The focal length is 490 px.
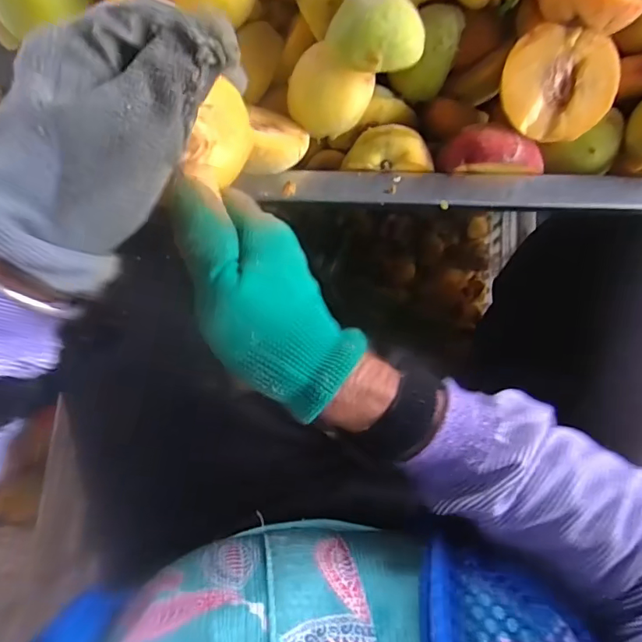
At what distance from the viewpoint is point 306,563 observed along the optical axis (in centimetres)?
24.3

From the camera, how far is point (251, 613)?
213mm

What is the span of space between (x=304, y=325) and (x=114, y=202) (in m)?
0.092

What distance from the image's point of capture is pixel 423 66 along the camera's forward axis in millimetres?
321

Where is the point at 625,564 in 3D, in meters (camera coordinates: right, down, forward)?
(0.137, 0.110, 0.222)

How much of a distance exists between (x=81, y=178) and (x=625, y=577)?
0.287 m

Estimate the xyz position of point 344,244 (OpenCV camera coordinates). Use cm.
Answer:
(2.7, -8.9, 56.9)

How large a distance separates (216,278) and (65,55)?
0.329 feet

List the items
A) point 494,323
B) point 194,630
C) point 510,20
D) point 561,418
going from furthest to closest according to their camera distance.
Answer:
point 494,323
point 561,418
point 510,20
point 194,630

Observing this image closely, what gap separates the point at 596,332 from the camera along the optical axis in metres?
0.384

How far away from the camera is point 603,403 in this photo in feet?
1.243

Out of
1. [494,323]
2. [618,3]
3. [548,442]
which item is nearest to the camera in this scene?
[548,442]

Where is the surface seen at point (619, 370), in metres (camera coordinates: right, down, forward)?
(0.224, 0.037, 0.371)

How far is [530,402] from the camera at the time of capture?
25.2 centimetres

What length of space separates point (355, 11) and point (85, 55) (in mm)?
170

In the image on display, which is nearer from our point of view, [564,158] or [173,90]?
[173,90]

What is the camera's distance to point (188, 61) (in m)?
0.191

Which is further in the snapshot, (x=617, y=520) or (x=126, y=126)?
(x=617, y=520)

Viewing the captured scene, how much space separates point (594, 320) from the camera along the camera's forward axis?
1.264ft

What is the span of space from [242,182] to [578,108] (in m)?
0.215

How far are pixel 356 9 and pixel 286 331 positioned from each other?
0.670 ft

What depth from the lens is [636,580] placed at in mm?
221

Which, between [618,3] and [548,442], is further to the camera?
[618,3]
